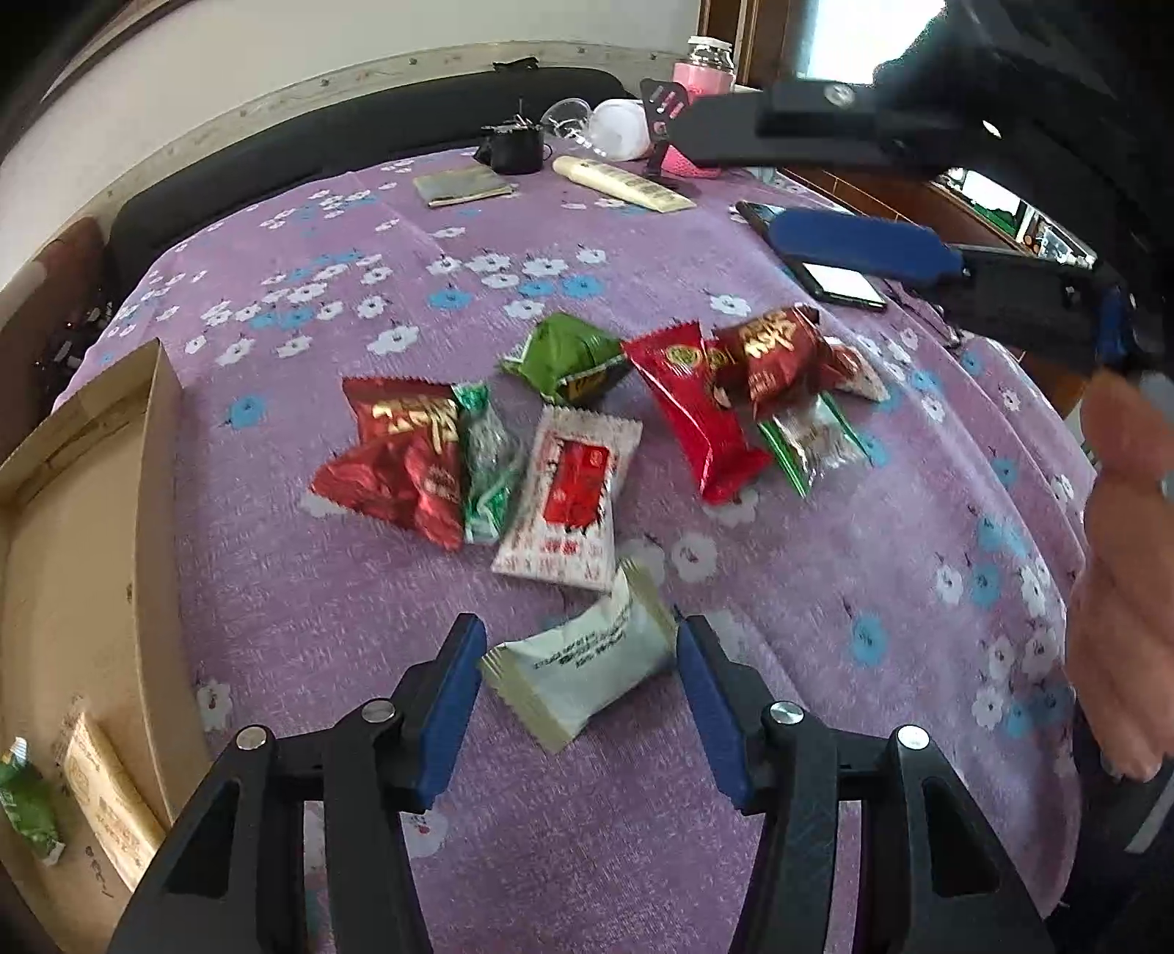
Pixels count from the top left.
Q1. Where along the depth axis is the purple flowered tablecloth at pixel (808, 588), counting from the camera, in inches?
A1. around 5.6in

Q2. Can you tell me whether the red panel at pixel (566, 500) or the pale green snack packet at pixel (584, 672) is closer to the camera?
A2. the pale green snack packet

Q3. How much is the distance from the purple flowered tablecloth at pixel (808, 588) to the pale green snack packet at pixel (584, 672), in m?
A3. around 0.086m

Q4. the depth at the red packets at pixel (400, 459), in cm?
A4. around 13.4cm

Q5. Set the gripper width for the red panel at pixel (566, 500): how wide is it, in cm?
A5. around 1.8cm

